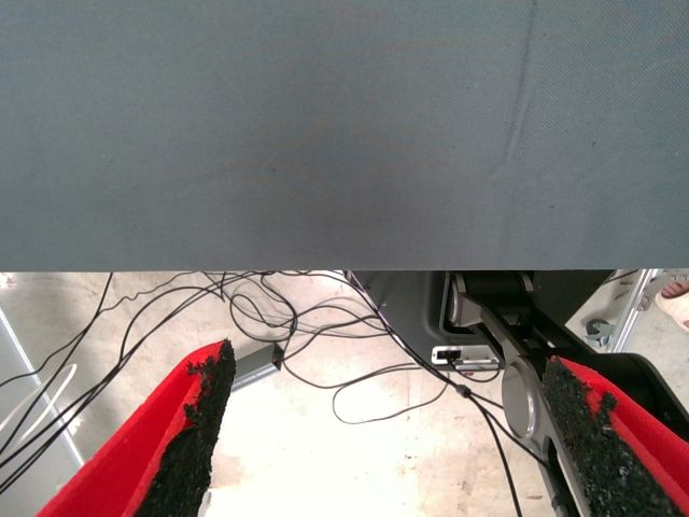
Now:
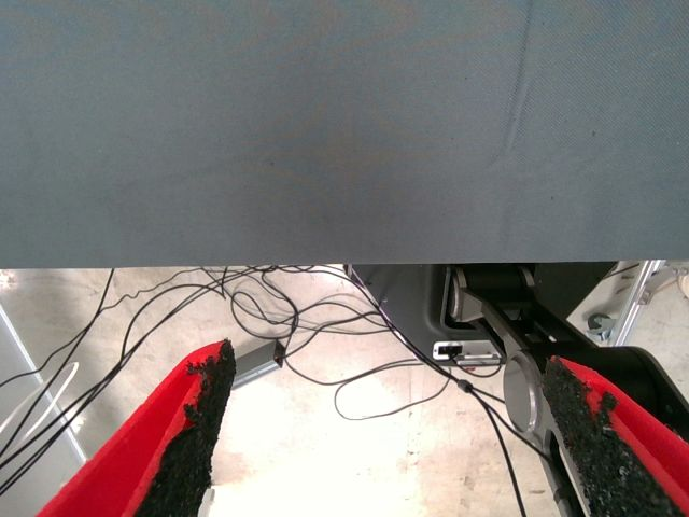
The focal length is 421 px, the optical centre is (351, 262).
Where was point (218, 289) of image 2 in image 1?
[217, 291]
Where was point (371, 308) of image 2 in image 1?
[370, 312]
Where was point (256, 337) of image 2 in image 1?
[255, 340]
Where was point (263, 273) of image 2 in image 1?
[262, 275]
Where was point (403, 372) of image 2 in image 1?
[401, 376]
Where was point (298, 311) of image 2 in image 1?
[297, 314]
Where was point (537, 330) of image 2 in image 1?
[536, 335]
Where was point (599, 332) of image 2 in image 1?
[597, 338]
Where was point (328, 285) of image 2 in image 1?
[327, 289]
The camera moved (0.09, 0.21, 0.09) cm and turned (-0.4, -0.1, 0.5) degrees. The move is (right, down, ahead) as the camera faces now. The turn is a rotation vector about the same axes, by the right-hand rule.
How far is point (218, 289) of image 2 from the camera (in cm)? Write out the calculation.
In image 1: (217, 291)
Lens distortion: small
With the camera's turn undone = (217, 291) rotated by (0.4, 0.1, -0.5) degrees = (218, 289)
Shift in x = 218 - 218 = 0 px, too small to triangulate
Depth by eye: about 134.5 cm
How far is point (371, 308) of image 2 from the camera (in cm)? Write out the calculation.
In image 1: (370, 312)
Lens distortion: small
With the camera's turn undone = (370, 312) rotated by (0.4, 0.1, -0.5) degrees = (371, 309)
Shift in y = 309 - 308 = 1 px, too small to triangulate
Depth by eye: about 140.1 cm
